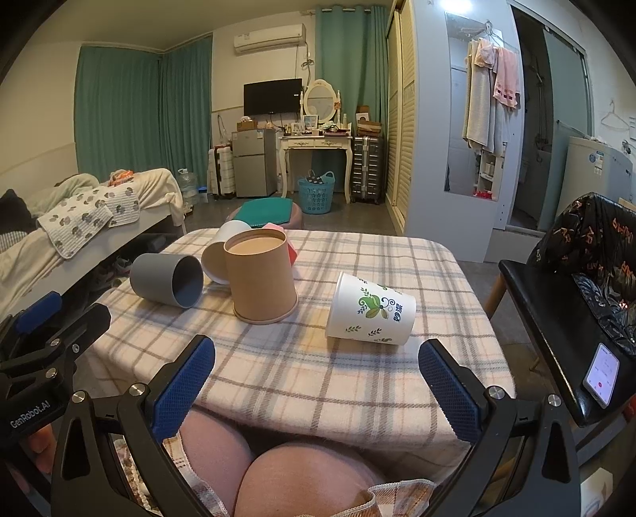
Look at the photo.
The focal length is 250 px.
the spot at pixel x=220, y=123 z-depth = 2.69 m
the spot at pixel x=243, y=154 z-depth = 2.49 m
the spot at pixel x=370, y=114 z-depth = 2.35 m
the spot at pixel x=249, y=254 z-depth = 0.24 m
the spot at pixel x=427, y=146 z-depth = 1.15 m
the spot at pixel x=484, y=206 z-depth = 1.24 m
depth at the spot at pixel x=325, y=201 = 2.15 m
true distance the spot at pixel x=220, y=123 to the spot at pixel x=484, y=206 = 3.16 m
